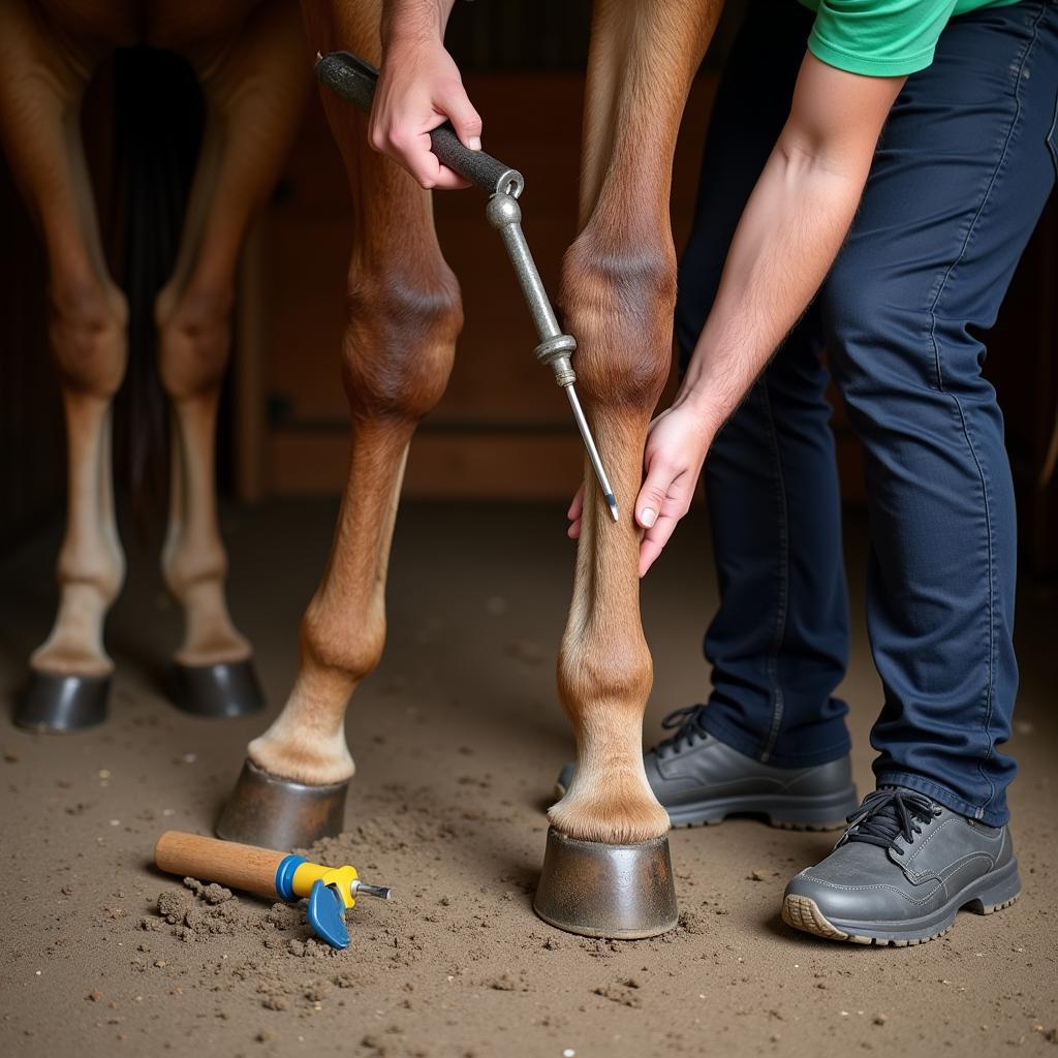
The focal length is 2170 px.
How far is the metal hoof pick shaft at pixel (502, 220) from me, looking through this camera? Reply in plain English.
The camera is 1.69 metres from the metal hoof pick shaft at pixel (502, 220).
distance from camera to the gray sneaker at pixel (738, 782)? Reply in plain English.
2.11 metres.
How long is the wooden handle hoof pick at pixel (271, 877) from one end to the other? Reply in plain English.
Probably 0.20 metres.
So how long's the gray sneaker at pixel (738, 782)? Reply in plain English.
Around 0.29 metres long.
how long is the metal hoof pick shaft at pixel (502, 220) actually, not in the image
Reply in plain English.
Best guess, 0.42 metres.
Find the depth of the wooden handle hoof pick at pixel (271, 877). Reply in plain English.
The camera is 1.82 metres from the wooden handle hoof pick at pixel (271, 877).
